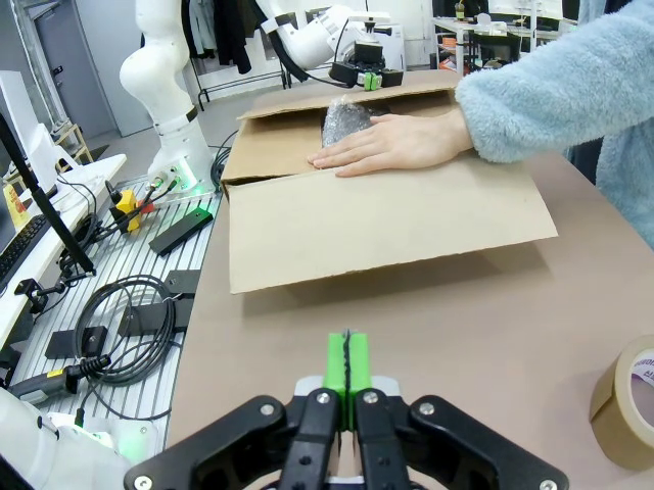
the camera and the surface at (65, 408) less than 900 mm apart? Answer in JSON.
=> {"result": true}
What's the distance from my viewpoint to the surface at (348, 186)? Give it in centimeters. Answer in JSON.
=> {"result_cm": 37.0}
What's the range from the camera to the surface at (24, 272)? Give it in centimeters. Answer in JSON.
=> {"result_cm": 67.2}
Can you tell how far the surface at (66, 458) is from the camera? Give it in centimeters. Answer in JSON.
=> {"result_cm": 27.5}
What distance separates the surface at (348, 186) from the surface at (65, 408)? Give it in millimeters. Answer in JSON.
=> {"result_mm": 575}
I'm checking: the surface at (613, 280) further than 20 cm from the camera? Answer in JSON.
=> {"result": true}
